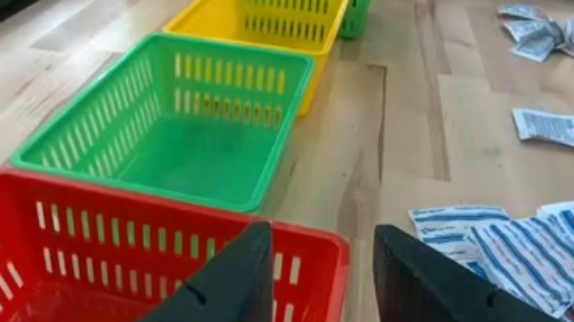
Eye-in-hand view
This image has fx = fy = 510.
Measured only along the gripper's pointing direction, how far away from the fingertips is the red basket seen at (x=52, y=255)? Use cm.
Something like 12.5 centimeters.

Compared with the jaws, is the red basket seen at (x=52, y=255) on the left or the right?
My answer: left.

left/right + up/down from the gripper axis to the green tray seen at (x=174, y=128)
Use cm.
You'd move 9.1 centimeters left and 5.5 centimeters down.

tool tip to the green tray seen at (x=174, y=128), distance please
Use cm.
approx 28.8 centimeters

